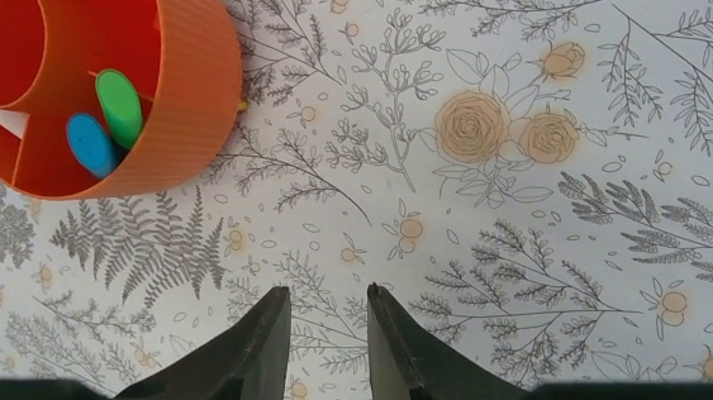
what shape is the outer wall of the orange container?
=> Rounded, curved
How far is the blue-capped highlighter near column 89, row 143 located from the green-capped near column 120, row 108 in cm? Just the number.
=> 2.2
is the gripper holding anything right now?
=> No, nothing in it.
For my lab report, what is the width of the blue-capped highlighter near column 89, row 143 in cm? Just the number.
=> 1.7
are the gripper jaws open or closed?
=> The jaws are open, with a gap between them.
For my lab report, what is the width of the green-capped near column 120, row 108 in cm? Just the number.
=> 1.7
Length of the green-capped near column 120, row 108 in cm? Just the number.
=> 3.4
